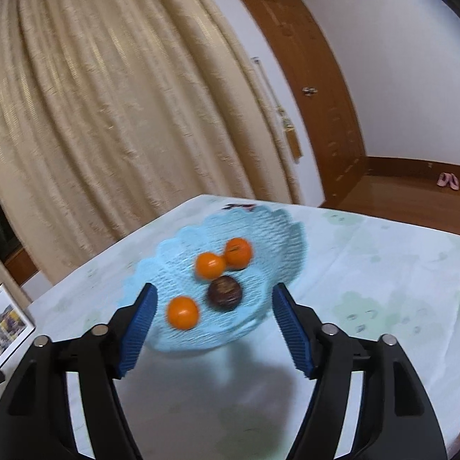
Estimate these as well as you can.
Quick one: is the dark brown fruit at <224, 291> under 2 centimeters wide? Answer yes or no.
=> no
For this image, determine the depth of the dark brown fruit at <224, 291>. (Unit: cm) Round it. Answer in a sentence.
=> From the viewpoint of this photo, the dark brown fruit at <224, 291> is 21 centimeters away.
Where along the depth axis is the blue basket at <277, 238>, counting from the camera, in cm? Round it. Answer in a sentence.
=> The distance from the camera to the blue basket at <277, 238> is 25 centimeters.
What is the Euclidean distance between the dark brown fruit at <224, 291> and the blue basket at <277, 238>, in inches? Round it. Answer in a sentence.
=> The direct distance between the dark brown fruit at <224, 291> and the blue basket at <277, 238> works out to 3 inches.
